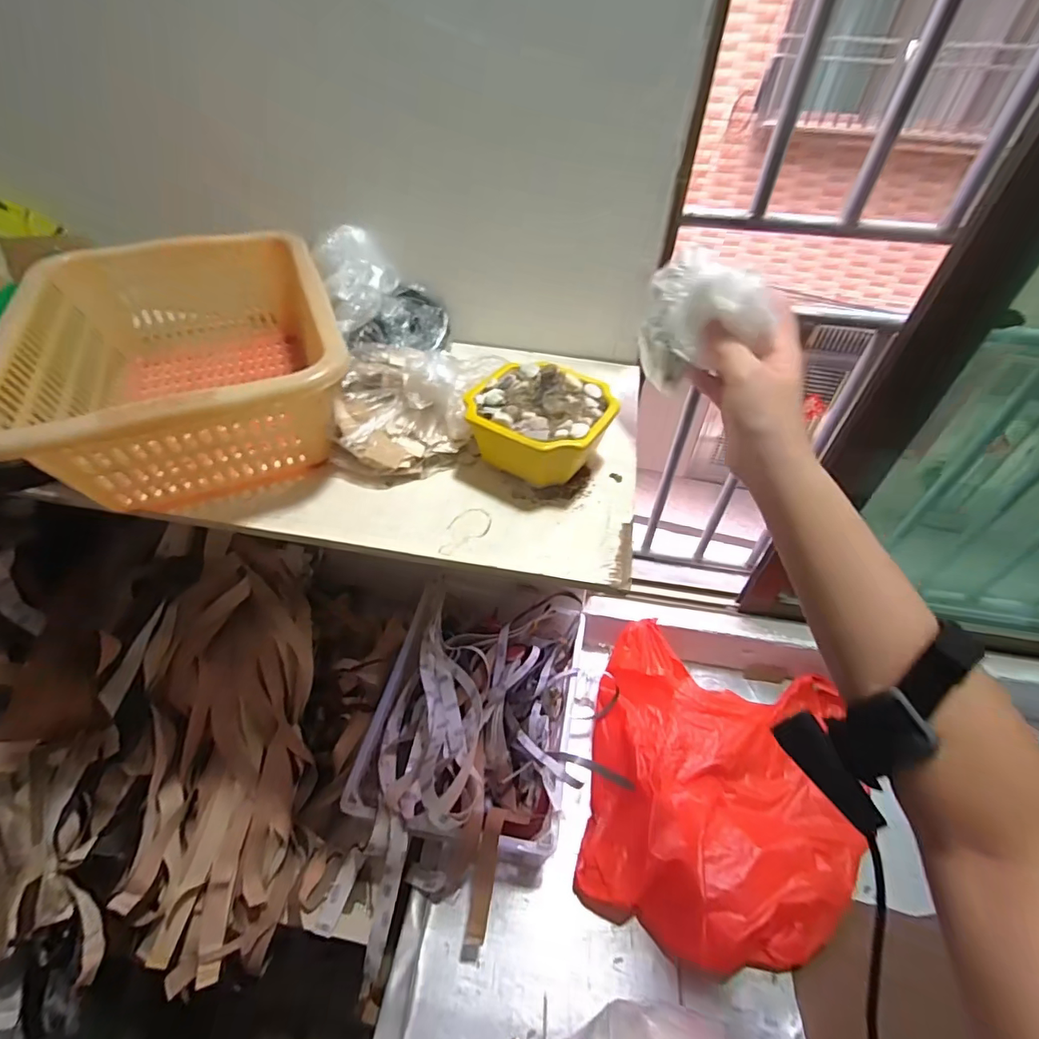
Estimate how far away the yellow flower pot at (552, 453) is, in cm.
39.8
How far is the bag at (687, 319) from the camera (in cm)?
38.0
